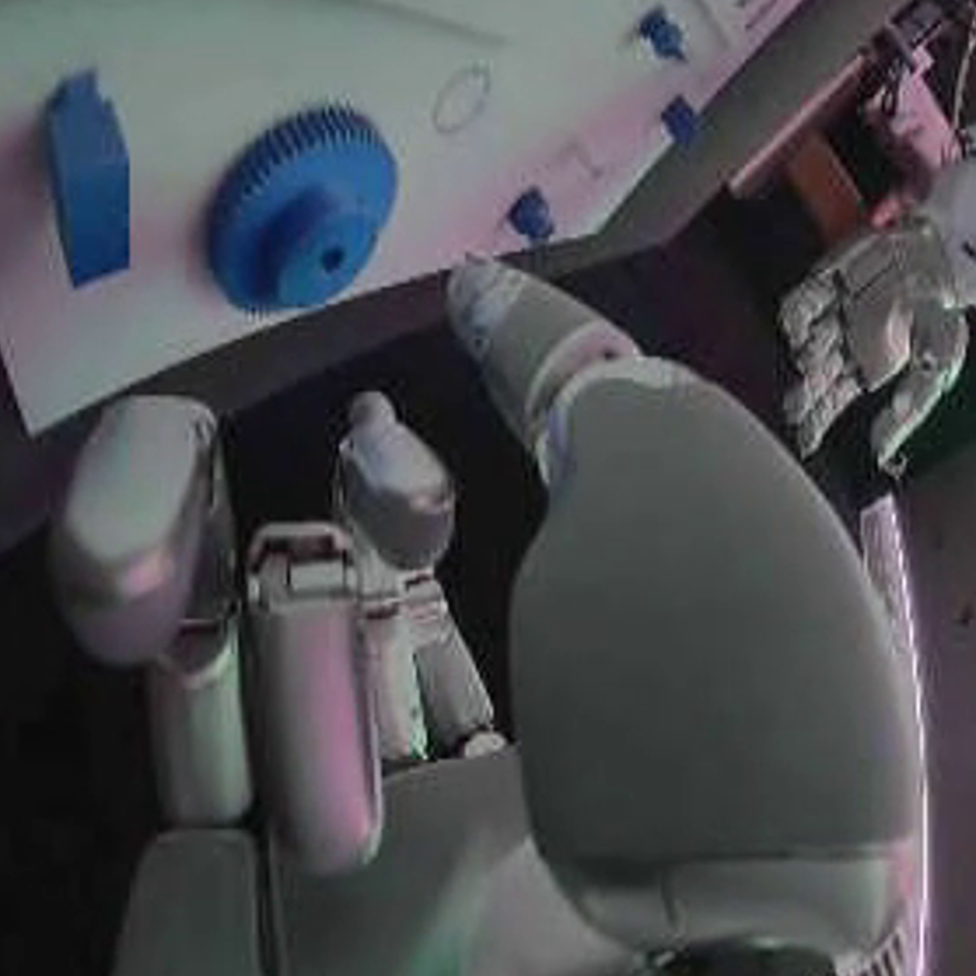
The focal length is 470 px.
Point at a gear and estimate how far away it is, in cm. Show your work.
Location: (306, 211)
Edge pixels: (238, 307), (362, 121)
Span in the image = sqrt((362 - 238)^2 + (307 - 121)^2) = 224 px
True span: about 5.7 cm
Depth = focal length * true span / span in the image = 470 * 5.7 / 224 = 12.0 cm
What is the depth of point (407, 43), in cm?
10.2
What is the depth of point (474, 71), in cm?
13.0
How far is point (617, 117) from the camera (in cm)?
22.6
